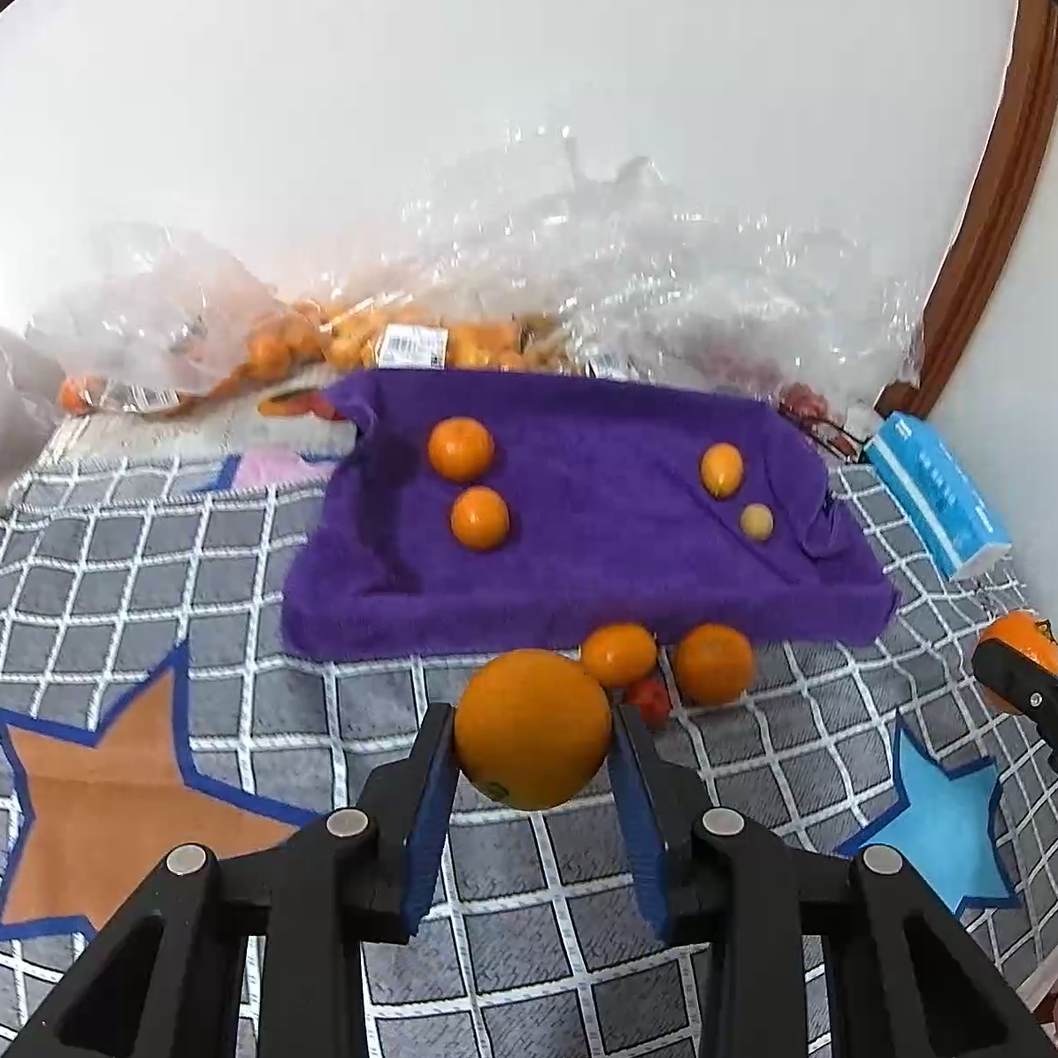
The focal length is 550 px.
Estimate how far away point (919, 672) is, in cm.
29.5
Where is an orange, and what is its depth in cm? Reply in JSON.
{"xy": [529, 719], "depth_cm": 10.1}
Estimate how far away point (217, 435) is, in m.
0.331
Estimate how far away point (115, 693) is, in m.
0.204
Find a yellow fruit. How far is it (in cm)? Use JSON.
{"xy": [617, 655], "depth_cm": 24.9}
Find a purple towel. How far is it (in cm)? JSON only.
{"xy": [617, 528], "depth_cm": 33.4}
